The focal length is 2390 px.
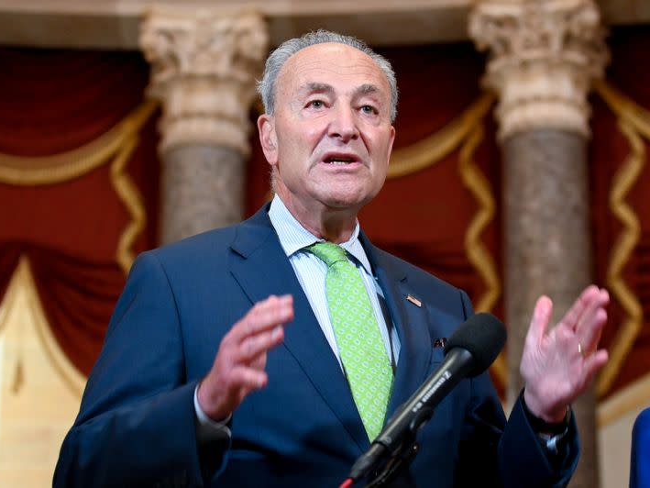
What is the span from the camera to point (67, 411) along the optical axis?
1339cm

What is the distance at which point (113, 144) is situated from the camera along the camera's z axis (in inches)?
552

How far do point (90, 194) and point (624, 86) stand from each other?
3.13m

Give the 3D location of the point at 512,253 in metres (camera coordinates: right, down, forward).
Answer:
(0.97, 0.05, 12.38)

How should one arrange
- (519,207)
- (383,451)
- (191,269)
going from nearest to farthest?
(383,451) < (191,269) < (519,207)

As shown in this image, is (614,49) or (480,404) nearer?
(480,404)

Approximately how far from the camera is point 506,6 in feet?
41.9

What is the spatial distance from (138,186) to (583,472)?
364 cm

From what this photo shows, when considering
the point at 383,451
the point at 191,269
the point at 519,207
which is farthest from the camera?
the point at 519,207

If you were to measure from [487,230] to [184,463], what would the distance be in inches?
382

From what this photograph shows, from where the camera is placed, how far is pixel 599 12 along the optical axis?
12986 mm

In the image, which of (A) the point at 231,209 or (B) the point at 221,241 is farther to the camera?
(A) the point at 231,209

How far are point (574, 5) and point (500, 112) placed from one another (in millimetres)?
750

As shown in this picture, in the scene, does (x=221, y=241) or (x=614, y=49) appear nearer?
(x=221, y=241)

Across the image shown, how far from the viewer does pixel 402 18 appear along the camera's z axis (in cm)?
1353

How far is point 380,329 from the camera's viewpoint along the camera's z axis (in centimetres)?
463

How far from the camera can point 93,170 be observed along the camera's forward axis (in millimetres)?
13988

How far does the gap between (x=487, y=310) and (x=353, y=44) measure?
778 cm

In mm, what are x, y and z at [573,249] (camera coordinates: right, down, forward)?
(1267, 26, 12220)

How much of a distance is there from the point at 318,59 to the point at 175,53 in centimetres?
834

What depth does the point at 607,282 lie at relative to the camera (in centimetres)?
1291

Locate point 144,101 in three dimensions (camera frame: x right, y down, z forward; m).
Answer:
(-1.07, -0.85, 14.22)

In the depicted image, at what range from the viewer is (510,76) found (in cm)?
1285
